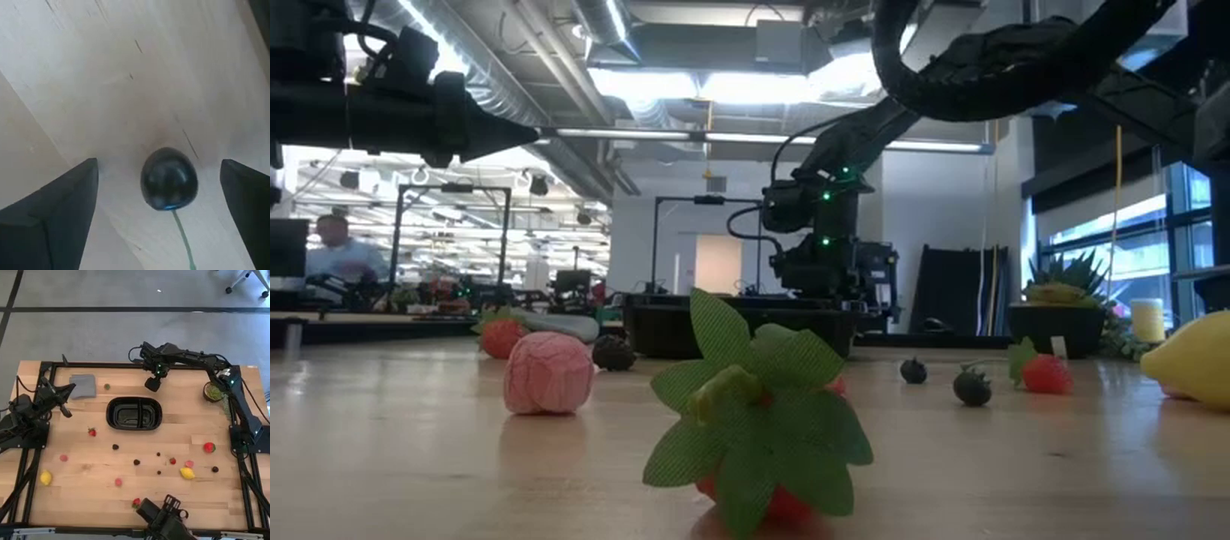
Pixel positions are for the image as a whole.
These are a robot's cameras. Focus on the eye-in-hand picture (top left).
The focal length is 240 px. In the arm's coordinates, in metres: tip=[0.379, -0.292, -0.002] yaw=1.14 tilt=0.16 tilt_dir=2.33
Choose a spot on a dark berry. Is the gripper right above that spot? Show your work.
Dark berry: pixel (169, 178)
Where the gripper would land: (157, 175)
Error right in the image ≈ 0.003 m
Error up in the image ≈ 0.003 m
Image right, in the arm's axes = (cos(yaw), sin(yaw)) = (cos(1.14), sin(1.14)) = (0.418, 0.909)
Image up, in the arm's axes = (-sin(yaw), cos(yaw)) = (-0.909, 0.418)
Move = error right · image right + error up · image up = 0.003 · (0.418, 0.909) + 0.003 · (-0.909, 0.418) = (-0.001, 0.004) m
Goal = tip + move = (0.379, -0.292) + (-0.001, 0.004) = (0.378, -0.288) m
Length of the move = √((-0.001)² + 0.004²) = 0.004 m
Lined up (within 0.02 m)? 0.004 < 0.02, so yes
